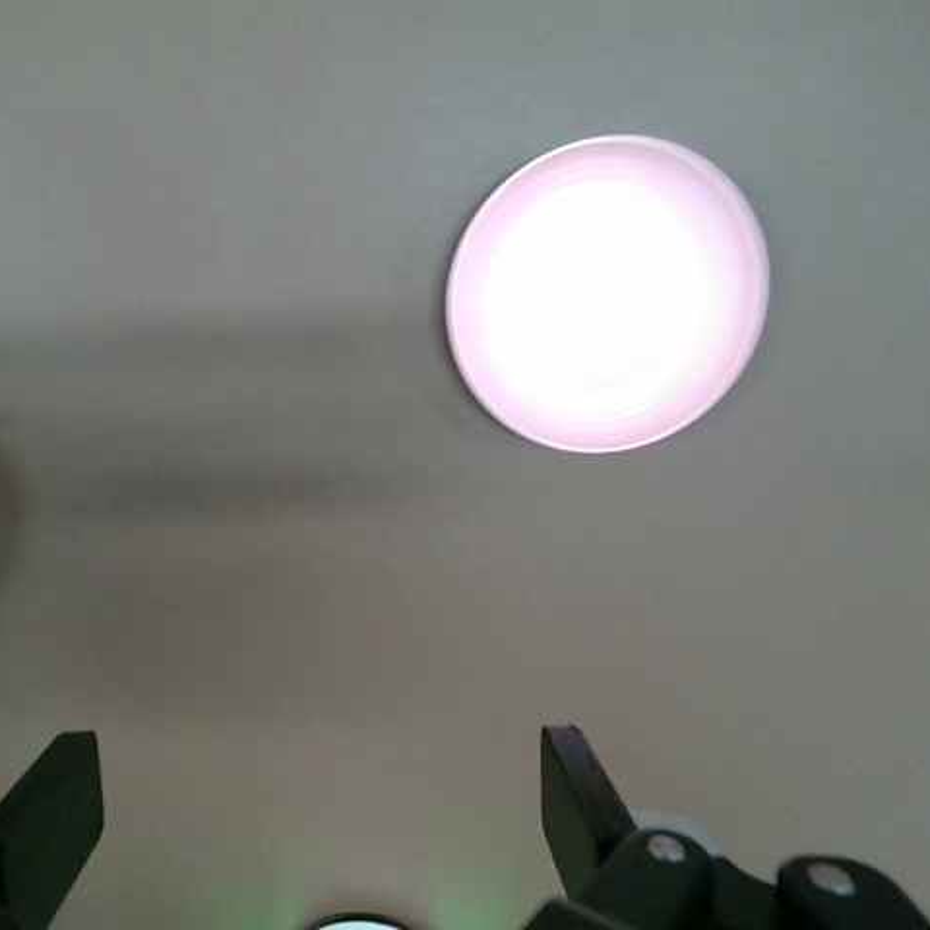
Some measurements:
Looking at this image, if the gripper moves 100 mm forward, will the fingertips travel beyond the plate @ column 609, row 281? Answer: Nope.
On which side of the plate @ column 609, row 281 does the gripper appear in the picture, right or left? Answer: Left.
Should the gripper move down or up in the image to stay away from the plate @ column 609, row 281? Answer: Down.
